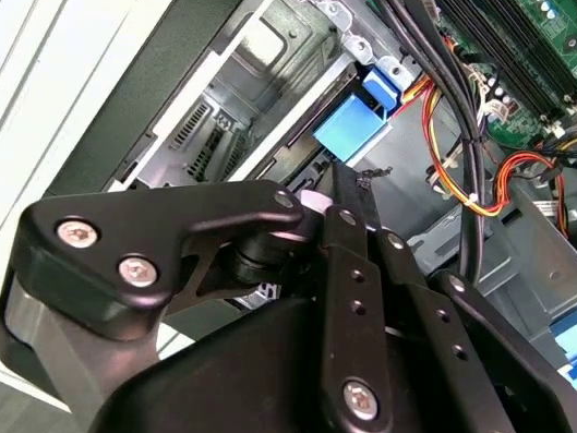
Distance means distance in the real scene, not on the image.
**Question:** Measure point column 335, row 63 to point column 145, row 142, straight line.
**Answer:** approx. 0.090 meters

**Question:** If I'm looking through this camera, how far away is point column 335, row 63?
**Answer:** approx. 0.182 meters

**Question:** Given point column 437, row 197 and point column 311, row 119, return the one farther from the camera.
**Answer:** point column 437, row 197

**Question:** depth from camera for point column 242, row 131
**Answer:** approx. 0.345 meters

